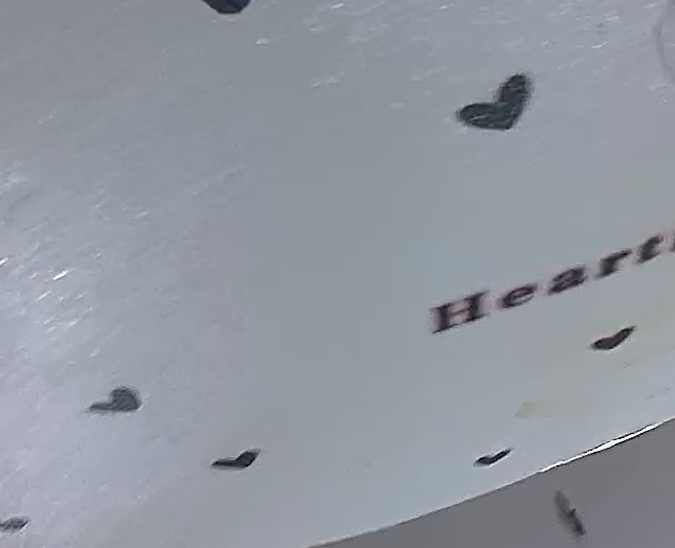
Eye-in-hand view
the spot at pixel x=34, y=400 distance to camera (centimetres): 32.1
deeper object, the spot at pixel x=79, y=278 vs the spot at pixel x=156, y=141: spot at pixel x=79, y=278
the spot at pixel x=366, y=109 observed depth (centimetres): 23.0
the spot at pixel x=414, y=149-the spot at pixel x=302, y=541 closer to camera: spot at pixel x=414, y=149
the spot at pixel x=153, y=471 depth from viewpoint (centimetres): 42.2
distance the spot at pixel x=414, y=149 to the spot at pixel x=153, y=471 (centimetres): 26.3
